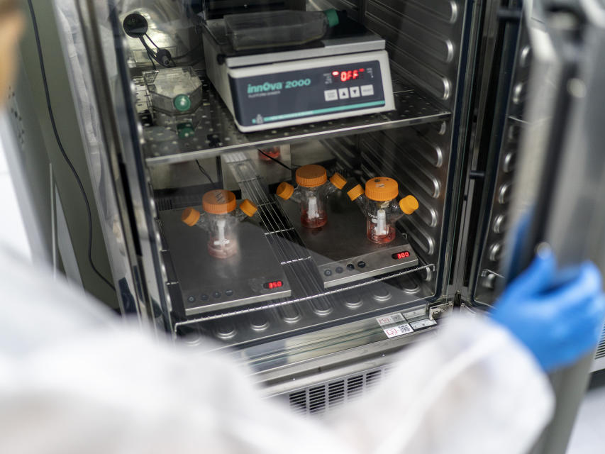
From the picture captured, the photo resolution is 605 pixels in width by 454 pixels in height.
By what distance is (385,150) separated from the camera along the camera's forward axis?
176cm

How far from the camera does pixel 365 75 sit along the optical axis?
1303mm

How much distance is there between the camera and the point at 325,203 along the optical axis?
1.77m

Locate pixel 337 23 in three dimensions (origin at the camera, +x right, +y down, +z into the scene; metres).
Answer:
(0.09, -0.52, 1.38)

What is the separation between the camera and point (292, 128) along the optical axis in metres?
1.28

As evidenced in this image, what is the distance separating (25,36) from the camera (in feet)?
5.22

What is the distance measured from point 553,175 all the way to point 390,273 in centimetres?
105

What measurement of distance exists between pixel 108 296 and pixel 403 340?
1.17m

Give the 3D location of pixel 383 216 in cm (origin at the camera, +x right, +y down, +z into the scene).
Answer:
(24, -3, 160)

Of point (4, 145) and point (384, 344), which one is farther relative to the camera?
point (384, 344)

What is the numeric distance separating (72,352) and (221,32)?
109cm

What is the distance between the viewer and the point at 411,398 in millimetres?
597

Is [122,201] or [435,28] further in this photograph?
[435,28]

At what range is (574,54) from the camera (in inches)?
21.1

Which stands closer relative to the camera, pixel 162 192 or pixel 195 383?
pixel 195 383

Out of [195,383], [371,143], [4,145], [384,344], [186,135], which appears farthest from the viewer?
[371,143]

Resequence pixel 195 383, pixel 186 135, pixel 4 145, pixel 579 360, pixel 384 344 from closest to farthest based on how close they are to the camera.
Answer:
pixel 195 383 < pixel 579 360 < pixel 4 145 < pixel 186 135 < pixel 384 344

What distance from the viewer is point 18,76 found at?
146 cm

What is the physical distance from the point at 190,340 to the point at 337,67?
789 millimetres

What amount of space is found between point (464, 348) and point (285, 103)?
815mm

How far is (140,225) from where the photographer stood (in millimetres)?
1120

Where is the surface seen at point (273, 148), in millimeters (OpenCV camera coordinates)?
(-93, -251, 1734)

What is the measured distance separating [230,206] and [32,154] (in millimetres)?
501
